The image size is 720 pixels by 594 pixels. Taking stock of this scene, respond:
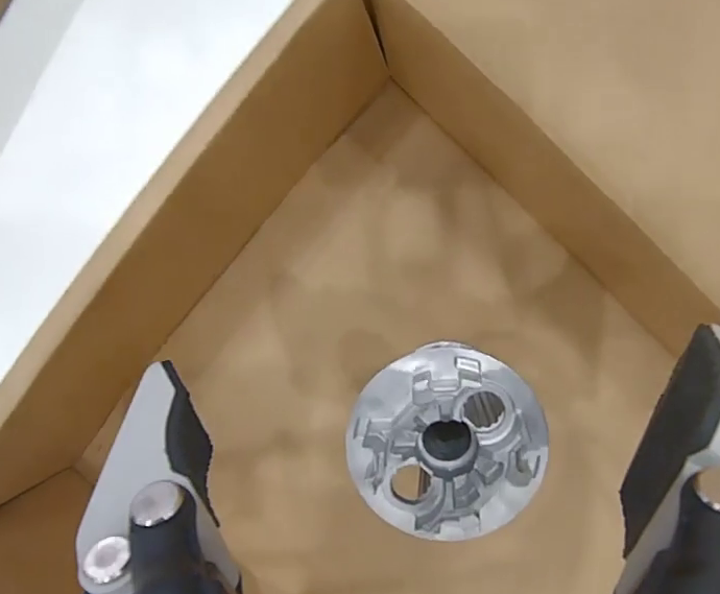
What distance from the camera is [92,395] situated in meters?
0.187

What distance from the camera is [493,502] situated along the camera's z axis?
14.1 cm

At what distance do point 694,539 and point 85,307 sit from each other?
14.4 centimetres

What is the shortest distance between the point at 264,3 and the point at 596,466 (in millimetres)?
221

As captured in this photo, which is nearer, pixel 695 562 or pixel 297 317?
pixel 695 562

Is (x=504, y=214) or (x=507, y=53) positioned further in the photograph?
(x=504, y=214)

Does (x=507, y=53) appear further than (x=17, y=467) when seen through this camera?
No

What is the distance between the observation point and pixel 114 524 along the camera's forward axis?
89 millimetres

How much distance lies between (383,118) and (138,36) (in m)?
0.099

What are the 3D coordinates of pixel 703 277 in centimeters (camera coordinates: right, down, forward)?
(8.6, -0.4, 11.4)

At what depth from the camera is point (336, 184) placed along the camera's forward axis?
192 mm

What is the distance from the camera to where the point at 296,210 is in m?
0.194

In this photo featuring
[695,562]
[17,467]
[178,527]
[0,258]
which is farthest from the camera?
[0,258]

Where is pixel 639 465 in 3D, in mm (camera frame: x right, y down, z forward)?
(52, 33, 87)

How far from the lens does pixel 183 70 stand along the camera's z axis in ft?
0.663

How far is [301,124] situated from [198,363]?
4.16 inches

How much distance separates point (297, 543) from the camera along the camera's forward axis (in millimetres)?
214

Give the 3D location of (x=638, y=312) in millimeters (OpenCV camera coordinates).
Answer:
(102, 8, 173)

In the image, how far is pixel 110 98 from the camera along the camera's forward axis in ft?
0.685

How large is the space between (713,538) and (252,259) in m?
0.171

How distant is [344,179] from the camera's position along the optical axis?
0.628 feet

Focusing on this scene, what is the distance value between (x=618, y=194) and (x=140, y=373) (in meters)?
0.184

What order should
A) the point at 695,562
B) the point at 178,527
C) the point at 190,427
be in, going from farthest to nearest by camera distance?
the point at 190,427 → the point at 178,527 → the point at 695,562
